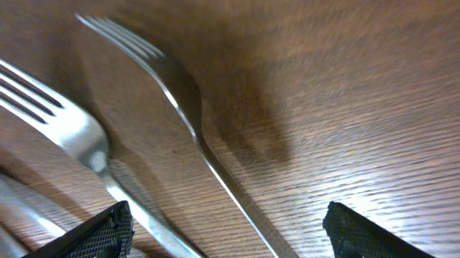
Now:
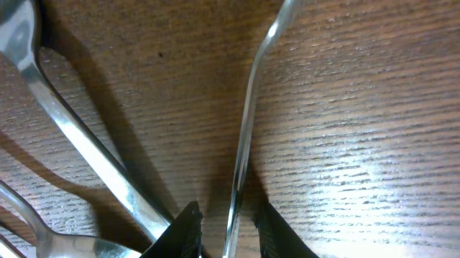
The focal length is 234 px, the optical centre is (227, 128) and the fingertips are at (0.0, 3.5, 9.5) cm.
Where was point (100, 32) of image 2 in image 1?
[136, 141]
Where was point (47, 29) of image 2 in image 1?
[111, 145]
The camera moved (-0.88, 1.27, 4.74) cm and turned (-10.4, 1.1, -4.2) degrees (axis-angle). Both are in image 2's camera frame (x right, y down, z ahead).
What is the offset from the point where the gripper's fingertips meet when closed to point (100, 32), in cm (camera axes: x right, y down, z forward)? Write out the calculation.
Match in image 1: (136, 141)
Lens distortion: small
Without the rotation = (136, 141) rotated by (10.4, -1.1, 4.2) degrees = (131, 91)
Parallax in y = 91 - 32 = 59 px
Pixels from centre = 91 - 128 = -37 px
Depth = (focal length · move down - pixels from centre · move ahead) / parallax = (234 · 1.27 - (-37) · 4.74) / 59 = (297.18 - (-175.38)) / 59 = 472.56 / 59 = 8.0 cm
Right of the camera = (x - centre x) · depth / focal length = (100 - 227) · 8.0 / 234 = -4.3 cm
Down from the camera = (y - centre y) · depth / focal length = (32 - 128) · 8.0 / 234 = -3.3 cm
Offset = (right, down, depth) - fingertips = (-4.3, -3.3, 8.0) - (0.0, 3.5, 9.5) = (-4.3, -6.8, -1.5) cm
Between the fingers? no
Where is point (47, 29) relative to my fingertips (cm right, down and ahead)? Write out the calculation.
Match in image 1: (111, 145)
Lens distortion: small
Without the rotation = (111, 145) rotated by (10.4, -1.1, 4.2) degrees = (105, 94)
Parallax in y = 94 - 29 = 65 px
Pixels from centre = 94 - 128 = -34 px
Depth = (focal length · move down - pixels from centre · move ahead) / parallax = (234 · 1.27 - (-34) · 4.74) / 65 = (297.18 - (-161.16)) / 65 = 458.34 / 65 = 7.1 cm
Right of the camera = (x - centre x) · depth / focal length = (47 - 227) · 7.1 / 234 = -5.5 cm
Down from the camera = (y - centre y) · depth / focal length = (29 - 128) · 7.1 / 234 = -3.0 cm
Offset = (right, down, depth) - fingertips = (-5.5, -3.0, 7.1) - (0.0, 3.5, 9.5) = (-5.5, -6.5, -2.4) cm
Between the fingers? no
